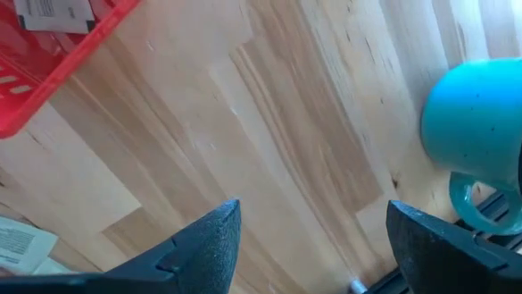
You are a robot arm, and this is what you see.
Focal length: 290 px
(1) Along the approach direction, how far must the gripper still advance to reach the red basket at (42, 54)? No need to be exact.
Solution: Approximately 74 millimeters.
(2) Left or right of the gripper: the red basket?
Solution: Left.
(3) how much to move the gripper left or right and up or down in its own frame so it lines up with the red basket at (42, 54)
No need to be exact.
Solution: Left 148 millimeters, then up 55 millimeters.
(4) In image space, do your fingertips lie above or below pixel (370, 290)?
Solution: Above.
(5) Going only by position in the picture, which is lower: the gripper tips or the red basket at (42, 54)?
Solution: The gripper tips.
